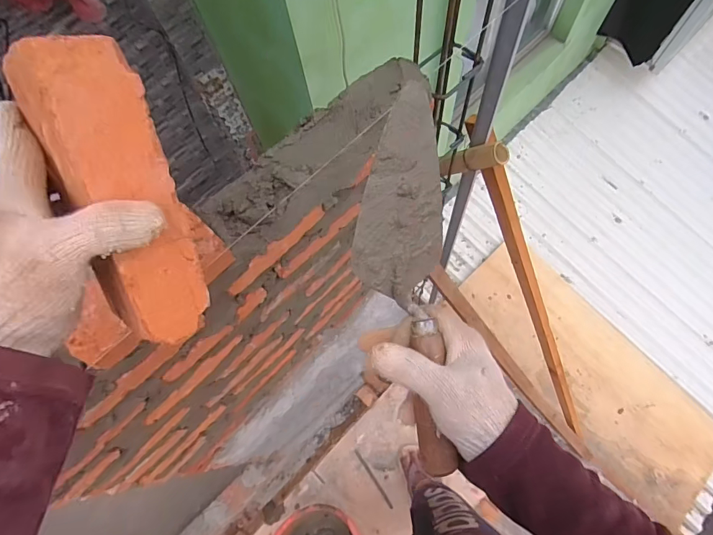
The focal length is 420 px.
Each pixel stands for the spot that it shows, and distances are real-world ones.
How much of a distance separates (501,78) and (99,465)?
93.9 centimetres

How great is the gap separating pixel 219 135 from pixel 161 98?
348 millimetres

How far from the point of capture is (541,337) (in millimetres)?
1635

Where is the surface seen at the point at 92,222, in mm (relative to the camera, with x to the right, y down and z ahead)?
(-147, -25, 255)

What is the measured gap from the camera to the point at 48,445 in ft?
0.939

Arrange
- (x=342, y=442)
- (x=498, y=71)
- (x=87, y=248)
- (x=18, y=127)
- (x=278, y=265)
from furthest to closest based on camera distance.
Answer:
(x=342, y=442)
(x=498, y=71)
(x=278, y=265)
(x=18, y=127)
(x=87, y=248)

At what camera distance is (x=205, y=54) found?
1.888m

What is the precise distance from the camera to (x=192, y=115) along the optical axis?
2134mm

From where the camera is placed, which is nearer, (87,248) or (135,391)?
(87,248)

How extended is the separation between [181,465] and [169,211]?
0.833 m

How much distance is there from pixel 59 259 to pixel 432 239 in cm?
26.4

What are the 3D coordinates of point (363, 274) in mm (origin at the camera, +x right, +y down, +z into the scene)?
(7, 6, 351)

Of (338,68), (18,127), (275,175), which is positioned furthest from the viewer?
(338,68)

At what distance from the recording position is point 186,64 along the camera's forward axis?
1.897m

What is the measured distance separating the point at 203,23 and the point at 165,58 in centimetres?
23.9

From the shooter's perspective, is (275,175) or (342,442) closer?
(275,175)

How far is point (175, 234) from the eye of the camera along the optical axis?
301 millimetres

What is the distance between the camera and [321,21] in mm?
1275

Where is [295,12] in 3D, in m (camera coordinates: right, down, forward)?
(-0.171, -0.736, 1.247)

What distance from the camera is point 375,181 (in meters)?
0.332

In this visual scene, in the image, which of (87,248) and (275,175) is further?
(275,175)

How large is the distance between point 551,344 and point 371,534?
982mm

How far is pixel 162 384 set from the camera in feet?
2.093
